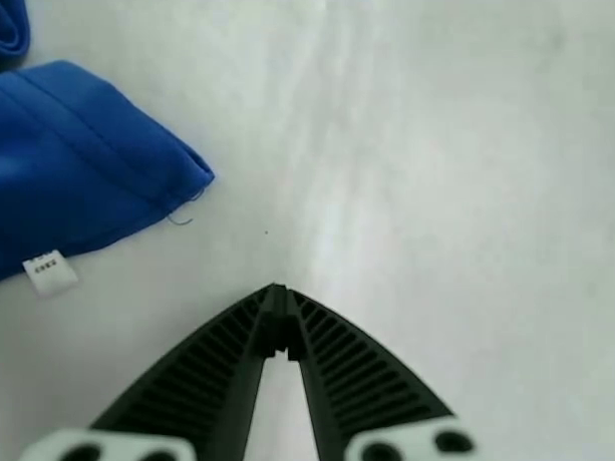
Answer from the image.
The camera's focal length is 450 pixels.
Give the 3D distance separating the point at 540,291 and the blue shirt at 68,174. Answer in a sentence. It comes to 12.7 centimeters.
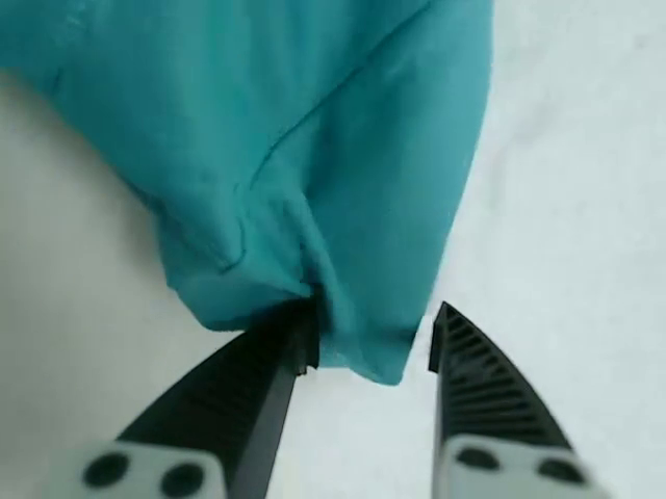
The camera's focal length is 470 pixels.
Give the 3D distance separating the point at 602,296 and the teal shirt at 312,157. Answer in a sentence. It comes to 8.9 centimeters.
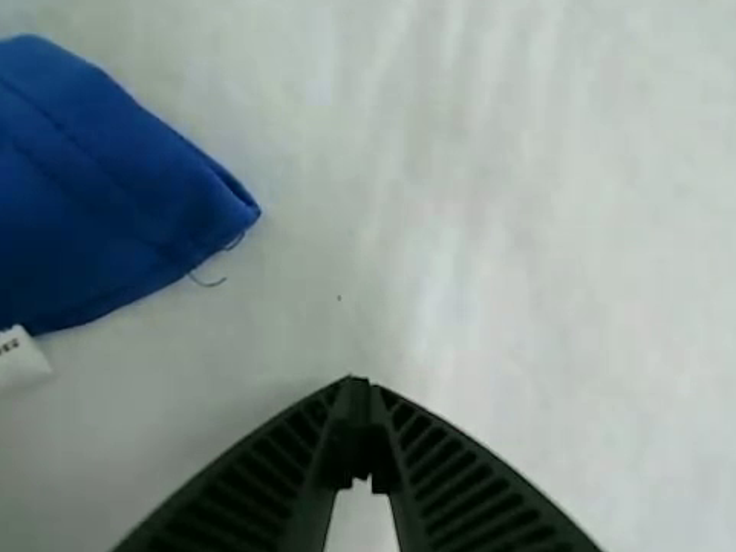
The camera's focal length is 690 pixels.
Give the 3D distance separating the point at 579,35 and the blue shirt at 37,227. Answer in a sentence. It comes to 9.9 centimeters.
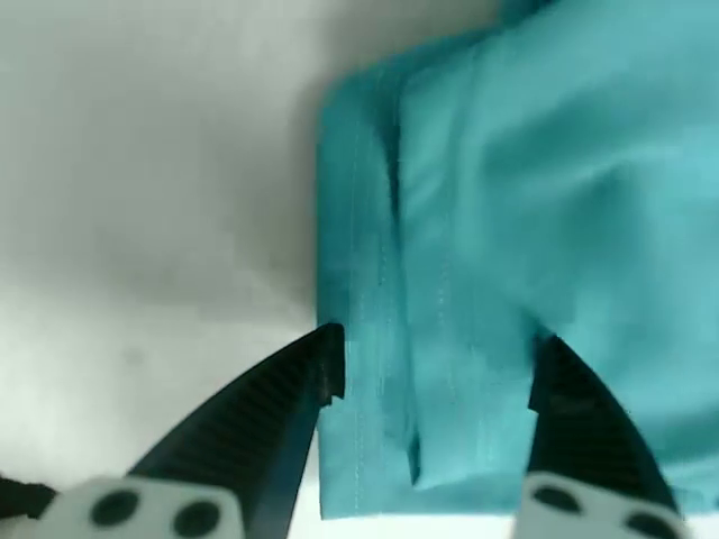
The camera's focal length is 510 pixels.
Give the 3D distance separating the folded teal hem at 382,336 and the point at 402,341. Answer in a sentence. It comes to 0.5 centimeters.
